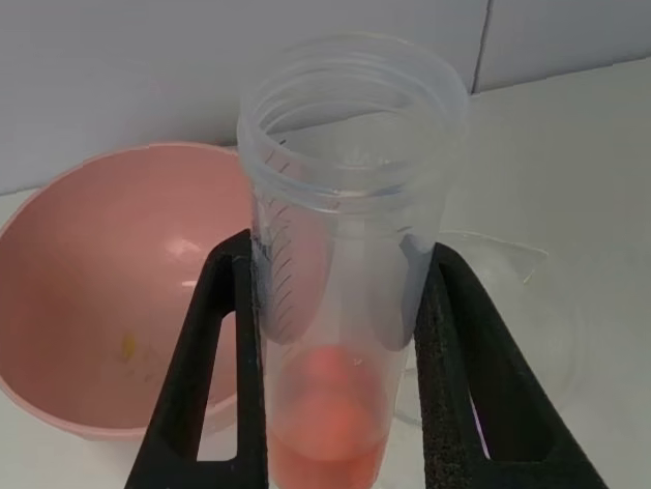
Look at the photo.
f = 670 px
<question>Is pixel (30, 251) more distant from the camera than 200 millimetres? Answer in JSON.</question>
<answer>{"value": true}</answer>
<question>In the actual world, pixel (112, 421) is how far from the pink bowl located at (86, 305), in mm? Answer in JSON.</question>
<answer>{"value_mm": 67}</answer>
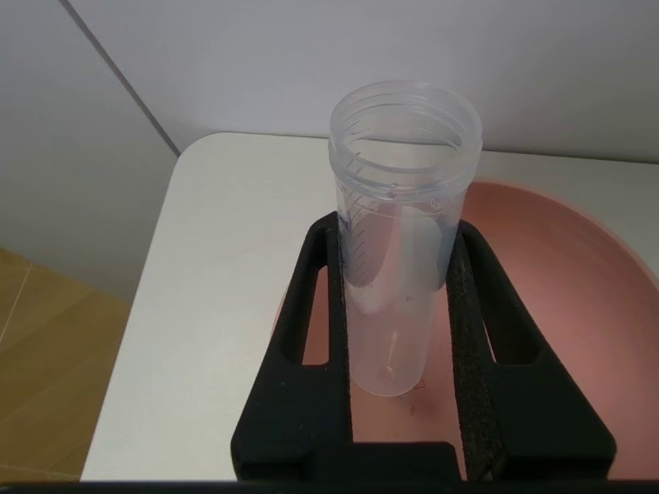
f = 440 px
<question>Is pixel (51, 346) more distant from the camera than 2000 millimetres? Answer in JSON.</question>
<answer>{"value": false}</answer>
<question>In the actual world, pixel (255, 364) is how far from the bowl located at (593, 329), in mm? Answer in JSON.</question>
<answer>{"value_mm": 164}</answer>
